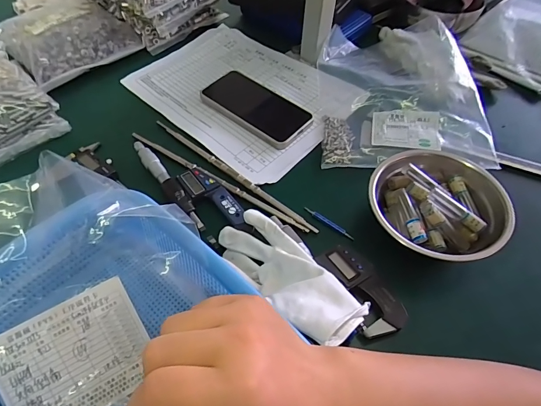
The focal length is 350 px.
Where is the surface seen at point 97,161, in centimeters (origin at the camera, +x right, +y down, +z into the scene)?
(-20.9, -5.0, 41.7)

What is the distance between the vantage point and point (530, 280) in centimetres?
37.1

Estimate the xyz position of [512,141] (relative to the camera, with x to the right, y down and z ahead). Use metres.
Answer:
(0.351, -0.089, 0.525)

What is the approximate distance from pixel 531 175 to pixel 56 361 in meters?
0.51

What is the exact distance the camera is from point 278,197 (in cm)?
39.8

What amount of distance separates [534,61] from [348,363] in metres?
0.54

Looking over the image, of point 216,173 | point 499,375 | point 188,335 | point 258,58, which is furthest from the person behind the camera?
point 258,58

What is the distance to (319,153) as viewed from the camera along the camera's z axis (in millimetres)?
437

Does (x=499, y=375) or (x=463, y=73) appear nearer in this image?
(x=499, y=375)

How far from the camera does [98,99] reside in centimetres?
49.5

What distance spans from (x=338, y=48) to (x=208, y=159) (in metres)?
0.27

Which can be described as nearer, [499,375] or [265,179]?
[499,375]

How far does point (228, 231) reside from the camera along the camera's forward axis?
0.35 metres

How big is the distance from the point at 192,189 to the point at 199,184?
0.45 inches

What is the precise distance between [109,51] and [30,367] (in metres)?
0.46

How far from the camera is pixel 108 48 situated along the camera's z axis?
0.54 meters

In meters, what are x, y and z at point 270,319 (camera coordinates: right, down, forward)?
(0.000, 0.061, 0.182)

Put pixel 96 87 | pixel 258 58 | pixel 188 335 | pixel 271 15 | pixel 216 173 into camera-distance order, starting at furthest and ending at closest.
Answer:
pixel 271 15, pixel 258 58, pixel 96 87, pixel 216 173, pixel 188 335

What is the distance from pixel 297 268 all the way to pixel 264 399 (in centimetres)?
16.6

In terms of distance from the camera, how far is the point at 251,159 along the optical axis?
433 millimetres

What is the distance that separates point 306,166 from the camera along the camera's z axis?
0.43 m

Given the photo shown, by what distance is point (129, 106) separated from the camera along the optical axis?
49.1 cm

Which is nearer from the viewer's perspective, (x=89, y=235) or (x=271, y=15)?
(x=89, y=235)
